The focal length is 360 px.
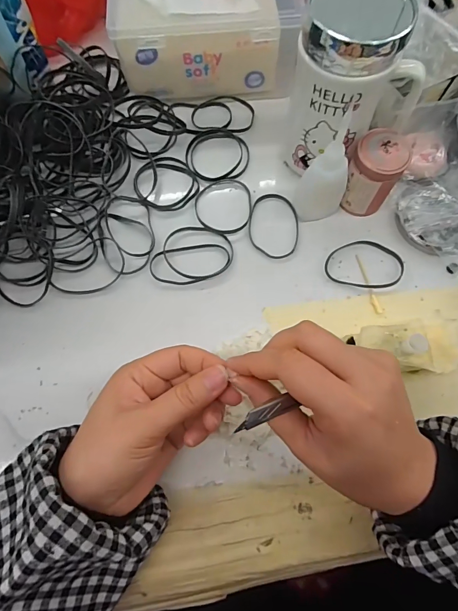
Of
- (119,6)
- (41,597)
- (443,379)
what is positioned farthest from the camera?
(119,6)

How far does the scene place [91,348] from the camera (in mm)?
310

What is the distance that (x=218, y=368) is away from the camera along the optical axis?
0.714ft

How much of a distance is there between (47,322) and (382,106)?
1.169 ft

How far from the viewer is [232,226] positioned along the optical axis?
0.341m

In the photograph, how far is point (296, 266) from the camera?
0.331 metres

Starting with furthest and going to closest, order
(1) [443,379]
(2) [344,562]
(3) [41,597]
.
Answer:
(1) [443,379]
(2) [344,562]
(3) [41,597]

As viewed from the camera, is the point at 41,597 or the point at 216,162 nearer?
the point at 41,597

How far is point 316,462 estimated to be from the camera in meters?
0.194

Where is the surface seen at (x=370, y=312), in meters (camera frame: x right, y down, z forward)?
(0.126, 0.007, 0.316)

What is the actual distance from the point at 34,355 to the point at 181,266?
0.149m

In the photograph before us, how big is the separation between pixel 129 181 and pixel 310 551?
14.09 inches

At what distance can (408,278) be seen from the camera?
32.4 centimetres

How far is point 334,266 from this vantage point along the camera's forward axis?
0.331 meters

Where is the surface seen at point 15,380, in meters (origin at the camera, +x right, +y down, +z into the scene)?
(-0.181, 0.063, 0.301)

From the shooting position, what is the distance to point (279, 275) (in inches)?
12.99

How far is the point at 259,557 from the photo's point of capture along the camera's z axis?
0.842ft

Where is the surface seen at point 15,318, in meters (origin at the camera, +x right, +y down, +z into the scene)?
(-0.190, 0.011, 0.317)

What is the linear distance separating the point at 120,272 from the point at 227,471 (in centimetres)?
19.4

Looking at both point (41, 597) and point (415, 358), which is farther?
point (415, 358)

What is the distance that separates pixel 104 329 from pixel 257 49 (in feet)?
0.988

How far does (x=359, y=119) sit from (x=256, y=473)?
0.970ft

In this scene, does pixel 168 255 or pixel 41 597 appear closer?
pixel 41 597
